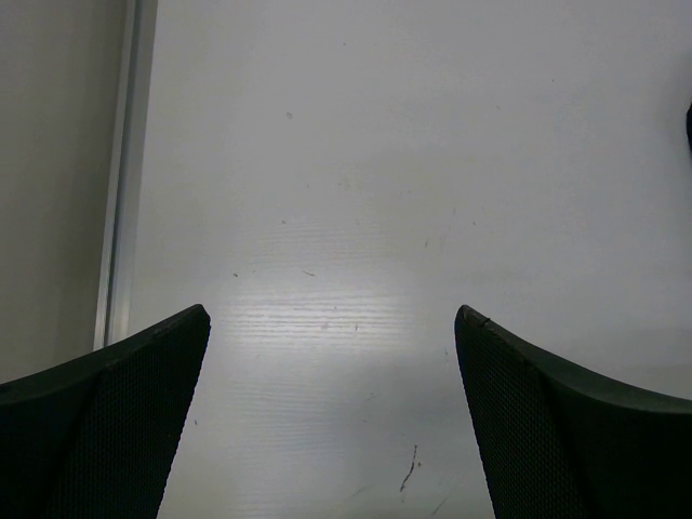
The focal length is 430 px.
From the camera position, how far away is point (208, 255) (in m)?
0.42

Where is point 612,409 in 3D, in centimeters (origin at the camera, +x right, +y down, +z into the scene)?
(3.8, 2.1, 6.1)

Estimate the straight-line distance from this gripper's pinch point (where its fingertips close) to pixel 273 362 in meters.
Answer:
0.26

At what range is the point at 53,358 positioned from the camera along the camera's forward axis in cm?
40.5

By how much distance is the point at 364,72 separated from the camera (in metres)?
0.45

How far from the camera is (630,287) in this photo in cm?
39.0

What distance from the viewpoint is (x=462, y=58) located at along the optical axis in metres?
0.45

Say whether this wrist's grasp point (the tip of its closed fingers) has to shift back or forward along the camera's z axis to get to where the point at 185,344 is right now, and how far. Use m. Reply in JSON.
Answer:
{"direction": "back", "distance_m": 0.023}

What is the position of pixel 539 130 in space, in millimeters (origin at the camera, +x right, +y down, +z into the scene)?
(196, -135, 428)

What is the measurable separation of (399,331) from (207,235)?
0.21 m

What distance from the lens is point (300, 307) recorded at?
15.92 inches

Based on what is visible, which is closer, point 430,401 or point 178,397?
point 178,397

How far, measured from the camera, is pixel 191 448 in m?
0.38

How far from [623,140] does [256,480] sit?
47.8cm

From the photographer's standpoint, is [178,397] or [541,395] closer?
[541,395]

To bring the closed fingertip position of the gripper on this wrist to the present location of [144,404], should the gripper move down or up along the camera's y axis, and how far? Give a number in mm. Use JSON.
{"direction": "down", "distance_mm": 18}

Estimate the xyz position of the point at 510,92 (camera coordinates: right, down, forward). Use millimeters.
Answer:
(172, -178, 439)

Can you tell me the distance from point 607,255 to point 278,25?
420 millimetres

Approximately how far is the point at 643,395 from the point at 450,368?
1.057ft

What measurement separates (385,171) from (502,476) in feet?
1.17

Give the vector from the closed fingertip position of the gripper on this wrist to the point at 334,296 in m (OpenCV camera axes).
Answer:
(-0.005, 0.015, 0.255)

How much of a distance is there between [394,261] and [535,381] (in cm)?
32.5

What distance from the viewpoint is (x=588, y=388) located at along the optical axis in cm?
7.6

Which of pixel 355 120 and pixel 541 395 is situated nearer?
pixel 541 395

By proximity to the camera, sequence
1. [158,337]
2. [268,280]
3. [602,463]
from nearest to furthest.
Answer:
[602,463], [158,337], [268,280]

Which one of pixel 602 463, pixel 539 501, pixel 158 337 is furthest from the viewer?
pixel 158 337

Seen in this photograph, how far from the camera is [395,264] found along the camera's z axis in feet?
1.34
